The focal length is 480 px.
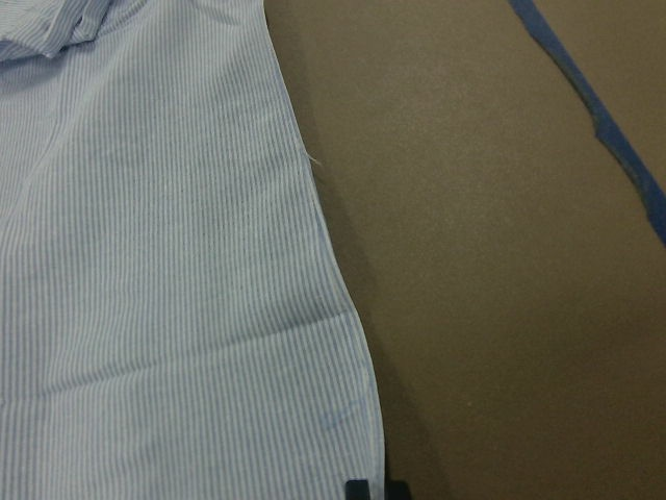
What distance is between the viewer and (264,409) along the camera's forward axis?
0.582 feet

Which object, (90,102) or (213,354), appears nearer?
(213,354)

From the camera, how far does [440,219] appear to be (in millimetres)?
195

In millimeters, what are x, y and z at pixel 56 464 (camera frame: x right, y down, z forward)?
(-110, 86, 190)

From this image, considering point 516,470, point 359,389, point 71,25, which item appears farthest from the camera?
point 71,25

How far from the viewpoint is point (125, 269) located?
22.2 cm

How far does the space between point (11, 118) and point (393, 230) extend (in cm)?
26.1

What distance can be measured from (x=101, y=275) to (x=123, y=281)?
0.043 feet

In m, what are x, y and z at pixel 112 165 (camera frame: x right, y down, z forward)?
(-0.114, -0.043, 0.247)

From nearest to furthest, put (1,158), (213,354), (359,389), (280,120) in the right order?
(359,389)
(213,354)
(280,120)
(1,158)

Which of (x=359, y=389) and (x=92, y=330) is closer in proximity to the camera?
(x=359, y=389)

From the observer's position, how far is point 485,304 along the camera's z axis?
0.176 metres

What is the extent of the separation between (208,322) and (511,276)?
121 mm

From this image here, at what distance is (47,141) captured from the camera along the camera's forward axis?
0.909ft

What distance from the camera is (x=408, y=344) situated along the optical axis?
0.176 meters

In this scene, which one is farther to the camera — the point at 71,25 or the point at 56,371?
the point at 71,25

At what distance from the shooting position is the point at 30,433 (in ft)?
0.644

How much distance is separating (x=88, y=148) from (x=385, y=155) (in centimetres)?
15.4

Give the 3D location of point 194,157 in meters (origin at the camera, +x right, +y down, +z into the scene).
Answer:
(-0.070, -0.045, 0.241)

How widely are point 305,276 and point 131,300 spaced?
82mm

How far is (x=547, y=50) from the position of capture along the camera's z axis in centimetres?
21.8

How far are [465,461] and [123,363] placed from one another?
0.457 ft

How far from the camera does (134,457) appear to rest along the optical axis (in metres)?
0.182
